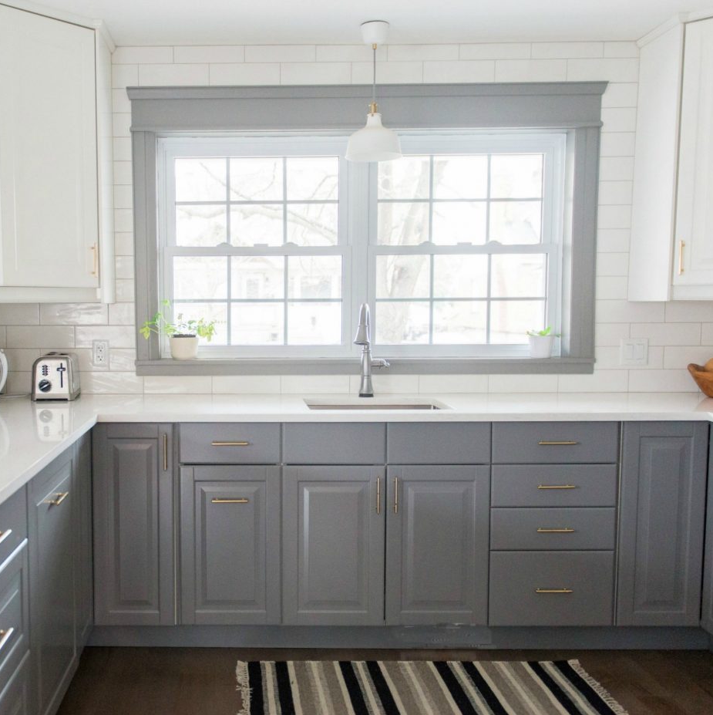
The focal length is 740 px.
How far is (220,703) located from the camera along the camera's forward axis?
7.77 ft

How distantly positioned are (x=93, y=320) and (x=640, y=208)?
2356 mm

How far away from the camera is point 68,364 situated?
116 inches

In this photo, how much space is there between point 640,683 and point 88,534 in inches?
77.7

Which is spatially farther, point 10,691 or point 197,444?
point 197,444

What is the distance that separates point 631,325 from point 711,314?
0.35 metres

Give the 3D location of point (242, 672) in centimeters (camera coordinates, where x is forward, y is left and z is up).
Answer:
(256, 40, -109)

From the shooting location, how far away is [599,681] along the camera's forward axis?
99.9 inches

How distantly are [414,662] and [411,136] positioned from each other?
2.15m

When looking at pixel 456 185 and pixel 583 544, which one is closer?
pixel 583 544

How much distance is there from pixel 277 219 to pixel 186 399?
901 millimetres

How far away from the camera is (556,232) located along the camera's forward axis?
10.9ft

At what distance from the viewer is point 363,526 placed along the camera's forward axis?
2.67 m

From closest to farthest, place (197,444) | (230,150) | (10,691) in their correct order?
1. (10,691)
2. (197,444)
3. (230,150)

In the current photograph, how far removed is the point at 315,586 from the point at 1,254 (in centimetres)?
165

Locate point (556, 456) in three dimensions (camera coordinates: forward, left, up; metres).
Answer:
(2.69, -0.72, -0.36)

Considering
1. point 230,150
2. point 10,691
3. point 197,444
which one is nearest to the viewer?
point 10,691

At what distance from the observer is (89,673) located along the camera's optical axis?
100 inches

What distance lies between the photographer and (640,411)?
2688 mm

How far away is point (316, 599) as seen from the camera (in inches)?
106

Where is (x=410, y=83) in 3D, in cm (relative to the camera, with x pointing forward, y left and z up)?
(313, -22, 114)

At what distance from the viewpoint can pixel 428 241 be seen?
3318mm
